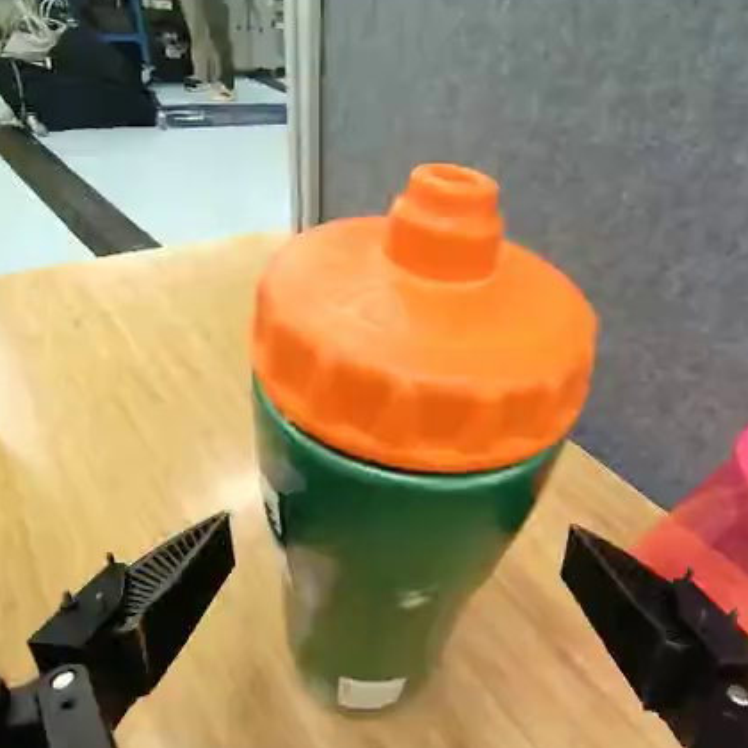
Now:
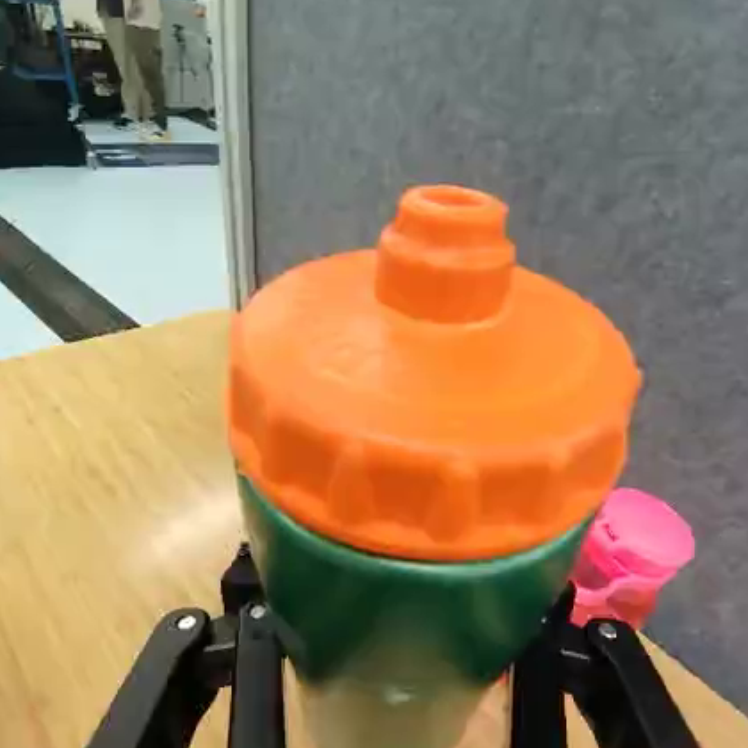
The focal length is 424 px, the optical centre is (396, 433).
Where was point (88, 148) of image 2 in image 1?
[158, 109]
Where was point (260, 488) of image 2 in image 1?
moved
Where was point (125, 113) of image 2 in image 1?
[195, 74]
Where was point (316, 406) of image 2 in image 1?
moved
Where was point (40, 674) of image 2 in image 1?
[60, 585]
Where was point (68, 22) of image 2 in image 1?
out of view
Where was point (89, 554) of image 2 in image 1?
[127, 461]
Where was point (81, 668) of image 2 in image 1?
hidden
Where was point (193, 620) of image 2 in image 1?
moved
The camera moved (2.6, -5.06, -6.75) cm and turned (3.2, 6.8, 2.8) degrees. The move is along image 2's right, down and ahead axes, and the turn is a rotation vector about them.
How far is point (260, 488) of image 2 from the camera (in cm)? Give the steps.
In image 1: it moved, so can't triangulate
Depth ≈ 6.2 cm
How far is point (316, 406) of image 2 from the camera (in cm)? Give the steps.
In image 1: it moved, so can't triangulate
Depth ≈ 5.4 cm
